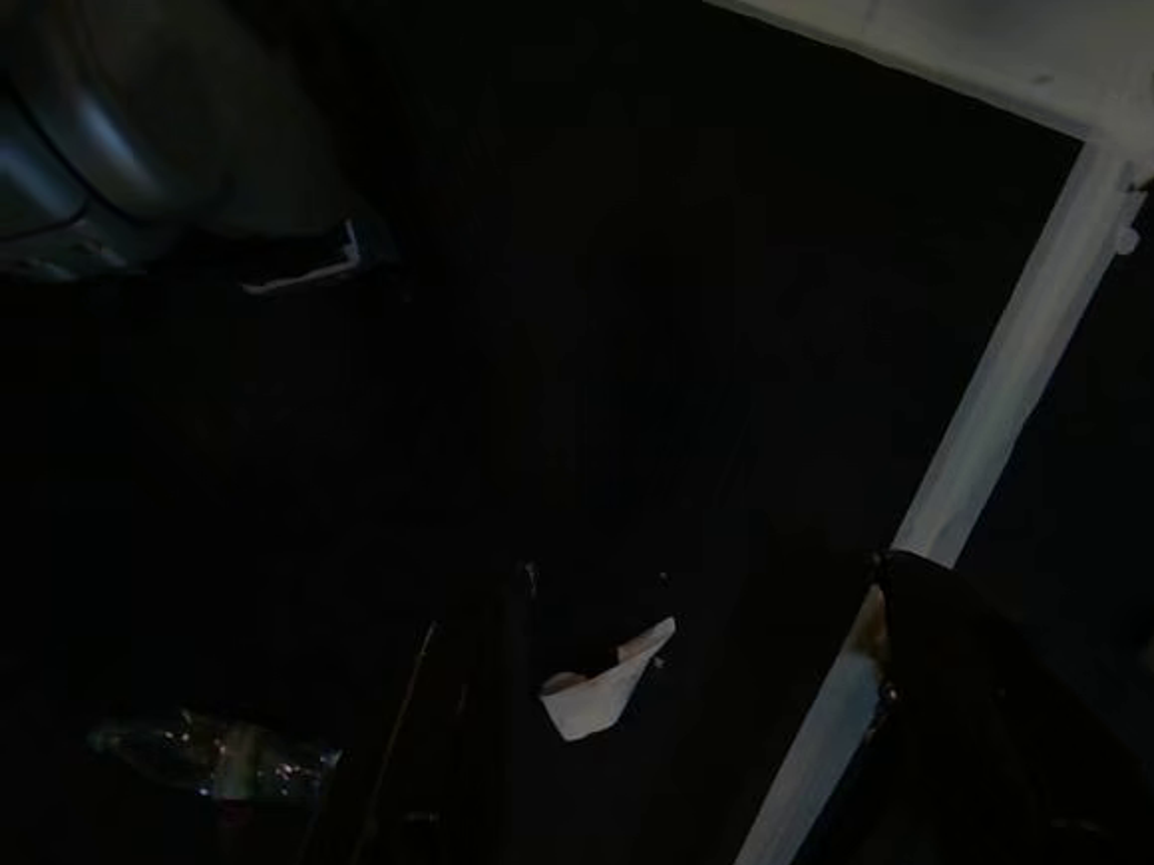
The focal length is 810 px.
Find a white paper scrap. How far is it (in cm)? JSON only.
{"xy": [581, 704], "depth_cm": 62.2}
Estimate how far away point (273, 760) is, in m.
0.617
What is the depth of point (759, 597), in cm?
60.0
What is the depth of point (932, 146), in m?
0.488
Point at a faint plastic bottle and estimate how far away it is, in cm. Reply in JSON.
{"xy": [223, 760], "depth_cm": 61.2}
